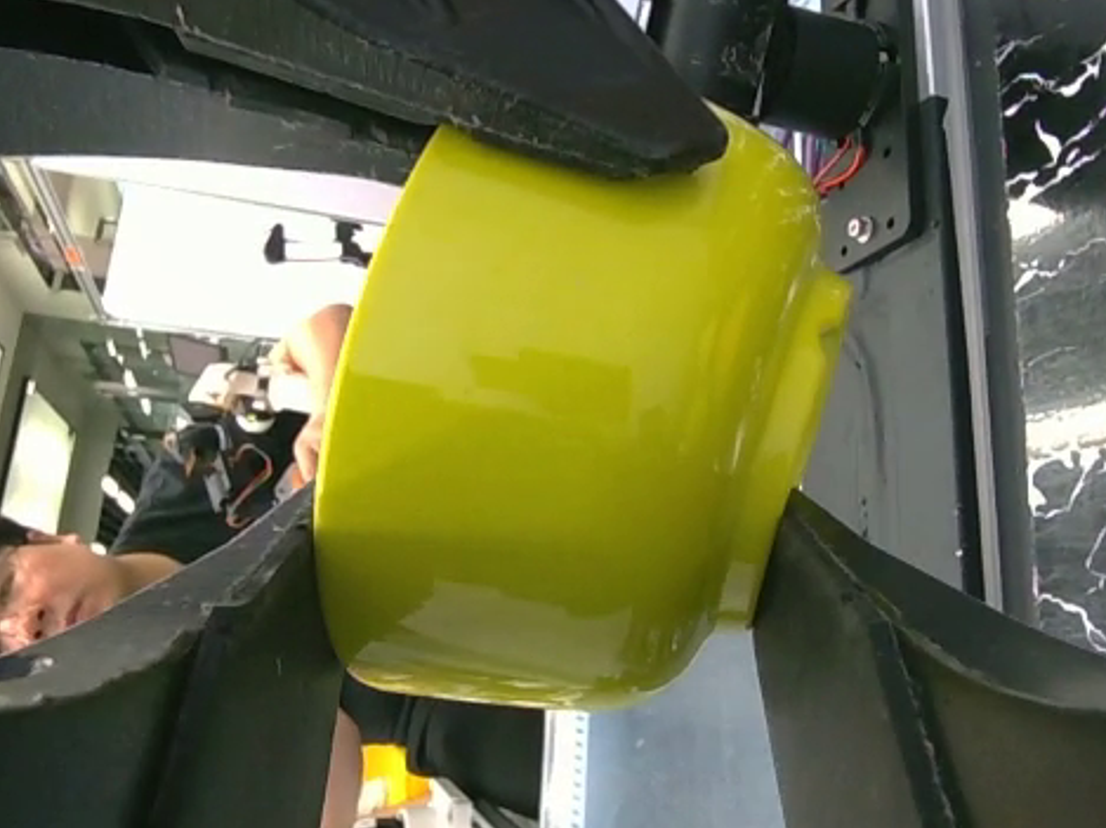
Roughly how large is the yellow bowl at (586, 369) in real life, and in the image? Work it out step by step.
True size ≈ 7.0 cm
Edges: (505, 700), (631, 182)
Size in the image = sqrt((631 - 505)^2 + (700 - 182)^2) = 533 px
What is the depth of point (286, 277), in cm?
329.9
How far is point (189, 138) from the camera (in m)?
0.12
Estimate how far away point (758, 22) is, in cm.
44.2
